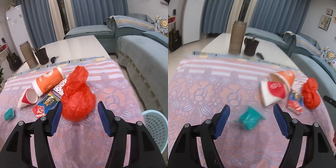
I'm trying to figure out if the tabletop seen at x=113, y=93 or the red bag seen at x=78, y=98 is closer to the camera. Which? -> red bag
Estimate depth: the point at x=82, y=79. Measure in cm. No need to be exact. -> 18
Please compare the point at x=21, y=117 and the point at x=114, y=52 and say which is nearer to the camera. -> point at x=21, y=117
